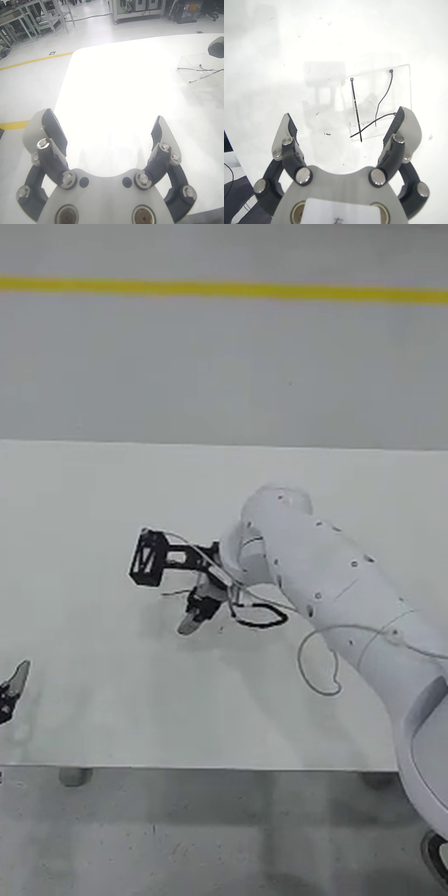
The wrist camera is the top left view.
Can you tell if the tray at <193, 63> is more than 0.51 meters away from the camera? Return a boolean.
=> false
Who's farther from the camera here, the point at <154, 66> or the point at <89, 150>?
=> point at <154, 66>
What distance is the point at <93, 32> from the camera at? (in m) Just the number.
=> 2.347
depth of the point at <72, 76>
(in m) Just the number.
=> 0.364
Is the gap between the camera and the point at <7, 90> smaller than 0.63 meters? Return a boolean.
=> false
